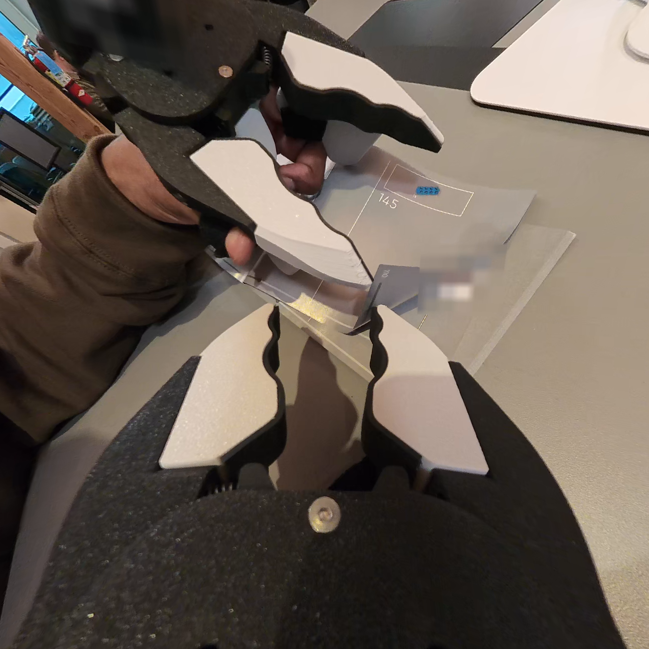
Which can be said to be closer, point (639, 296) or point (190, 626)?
point (190, 626)

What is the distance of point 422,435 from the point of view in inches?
2.70

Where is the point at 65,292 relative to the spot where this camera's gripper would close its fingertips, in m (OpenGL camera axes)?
(-0.219, 0.019, -0.086)

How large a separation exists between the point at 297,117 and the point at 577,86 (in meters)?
0.184

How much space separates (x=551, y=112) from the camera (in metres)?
0.177

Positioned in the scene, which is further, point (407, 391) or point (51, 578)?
point (407, 391)

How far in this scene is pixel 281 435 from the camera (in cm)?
7.6

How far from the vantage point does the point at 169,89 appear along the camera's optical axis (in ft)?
0.369

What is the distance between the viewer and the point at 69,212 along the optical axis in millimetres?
194

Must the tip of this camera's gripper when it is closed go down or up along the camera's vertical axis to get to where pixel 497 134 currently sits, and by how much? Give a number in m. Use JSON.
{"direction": "up", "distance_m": 0.128}

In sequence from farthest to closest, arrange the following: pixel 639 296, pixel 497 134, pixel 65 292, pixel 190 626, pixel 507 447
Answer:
pixel 65 292 > pixel 497 134 > pixel 639 296 > pixel 507 447 > pixel 190 626

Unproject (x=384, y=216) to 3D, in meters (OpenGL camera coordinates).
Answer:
(0.041, 0.074, -0.188)

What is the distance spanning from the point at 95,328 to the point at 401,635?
320 mm

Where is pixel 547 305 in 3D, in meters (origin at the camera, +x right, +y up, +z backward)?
(0.110, 0.009, -0.135)

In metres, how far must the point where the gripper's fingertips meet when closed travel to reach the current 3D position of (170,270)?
0.170

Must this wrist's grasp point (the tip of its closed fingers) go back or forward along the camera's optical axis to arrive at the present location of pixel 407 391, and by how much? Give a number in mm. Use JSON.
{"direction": "back", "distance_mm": 63}

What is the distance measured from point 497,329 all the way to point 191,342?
246mm

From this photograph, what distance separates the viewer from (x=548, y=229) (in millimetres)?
149

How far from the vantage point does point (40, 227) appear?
0.660ft

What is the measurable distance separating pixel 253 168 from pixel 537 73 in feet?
0.755

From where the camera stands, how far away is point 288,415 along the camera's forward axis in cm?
17.7

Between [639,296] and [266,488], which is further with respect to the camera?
[639,296]

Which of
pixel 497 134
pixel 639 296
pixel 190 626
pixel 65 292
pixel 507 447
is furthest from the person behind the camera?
pixel 65 292

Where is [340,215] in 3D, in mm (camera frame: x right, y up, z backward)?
(12, 79, -197)

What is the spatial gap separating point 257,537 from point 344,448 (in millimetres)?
112

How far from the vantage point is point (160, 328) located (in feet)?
0.987
